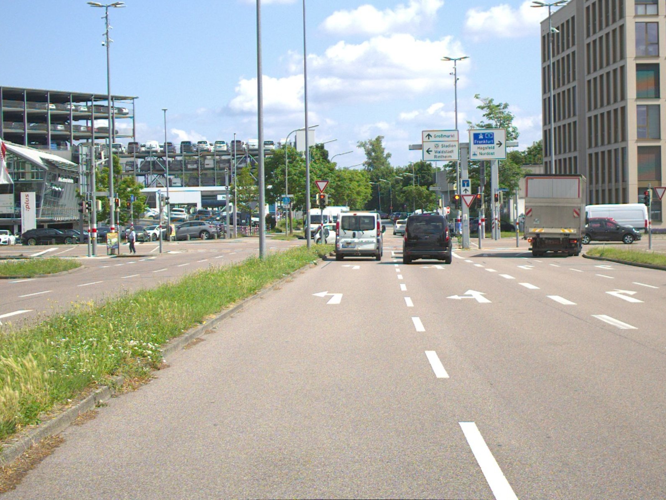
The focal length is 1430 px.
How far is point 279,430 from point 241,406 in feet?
4.92

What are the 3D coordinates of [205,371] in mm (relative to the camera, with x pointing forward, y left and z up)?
(14610, 1305, -1239)

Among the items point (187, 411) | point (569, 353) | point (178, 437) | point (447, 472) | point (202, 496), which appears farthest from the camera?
point (569, 353)

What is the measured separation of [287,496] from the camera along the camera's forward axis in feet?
26.2

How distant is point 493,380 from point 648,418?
9.51ft

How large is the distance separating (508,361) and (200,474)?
7519 mm

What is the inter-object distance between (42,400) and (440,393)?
4022mm

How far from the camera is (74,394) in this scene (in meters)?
11.1

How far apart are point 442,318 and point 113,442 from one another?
13.2m

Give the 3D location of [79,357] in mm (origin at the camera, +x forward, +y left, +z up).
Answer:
(13257, 2348, -991)

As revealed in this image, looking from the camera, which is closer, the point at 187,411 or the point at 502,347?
the point at 187,411

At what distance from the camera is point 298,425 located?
10.8m

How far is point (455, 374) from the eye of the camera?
14.5 m

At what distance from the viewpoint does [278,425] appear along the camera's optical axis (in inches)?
425

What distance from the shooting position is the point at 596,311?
78.5 feet

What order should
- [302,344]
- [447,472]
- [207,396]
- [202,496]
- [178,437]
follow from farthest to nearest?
[302,344] > [207,396] > [178,437] > [447,472] > [202,496]

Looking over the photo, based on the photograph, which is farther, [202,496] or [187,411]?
[187,411]

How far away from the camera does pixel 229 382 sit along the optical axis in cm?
1363

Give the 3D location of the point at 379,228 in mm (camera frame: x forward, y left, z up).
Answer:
(57508, -1869, 876)

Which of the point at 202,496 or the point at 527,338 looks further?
the point at 527,338

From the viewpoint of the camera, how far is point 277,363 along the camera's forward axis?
15641mm

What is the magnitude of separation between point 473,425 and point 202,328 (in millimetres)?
8649

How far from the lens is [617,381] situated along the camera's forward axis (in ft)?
44.6
